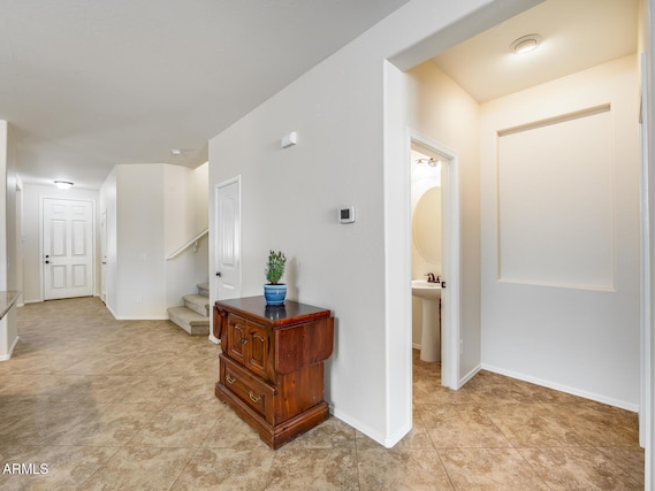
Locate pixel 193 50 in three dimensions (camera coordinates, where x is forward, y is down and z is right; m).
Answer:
(2.15, -1.35, -0.92)

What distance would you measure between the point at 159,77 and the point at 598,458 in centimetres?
391

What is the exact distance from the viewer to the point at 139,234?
5.19m

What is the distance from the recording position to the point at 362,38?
77.8 inches

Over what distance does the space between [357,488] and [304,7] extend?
101 inches

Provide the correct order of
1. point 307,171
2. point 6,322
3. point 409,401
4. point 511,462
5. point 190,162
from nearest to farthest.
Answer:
point 511,462
point 409,401
point 307,171
point 6,322
point 190,162

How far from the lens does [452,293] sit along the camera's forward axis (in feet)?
8.32

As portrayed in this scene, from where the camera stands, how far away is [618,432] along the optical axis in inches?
75.0

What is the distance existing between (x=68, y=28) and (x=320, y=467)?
2991 millimetres

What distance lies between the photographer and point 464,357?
8.76 feet

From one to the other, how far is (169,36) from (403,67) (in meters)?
1.51

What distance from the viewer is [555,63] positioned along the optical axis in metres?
2.27

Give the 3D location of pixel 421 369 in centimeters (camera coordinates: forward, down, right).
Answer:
(297, 121, 92)

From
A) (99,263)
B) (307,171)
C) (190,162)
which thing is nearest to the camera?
(307,171)

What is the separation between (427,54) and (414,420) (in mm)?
2353

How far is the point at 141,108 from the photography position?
3080 mm

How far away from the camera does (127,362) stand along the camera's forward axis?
3275 millimetres

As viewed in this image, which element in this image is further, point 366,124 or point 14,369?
point 14,369

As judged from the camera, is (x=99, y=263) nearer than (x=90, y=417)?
No

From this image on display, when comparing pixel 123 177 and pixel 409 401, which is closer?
pixel 409 401

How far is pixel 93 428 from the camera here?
2085mm

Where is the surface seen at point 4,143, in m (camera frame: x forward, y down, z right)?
(3.43, -1.11, -3.50)

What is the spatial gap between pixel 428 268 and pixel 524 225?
3.45ft
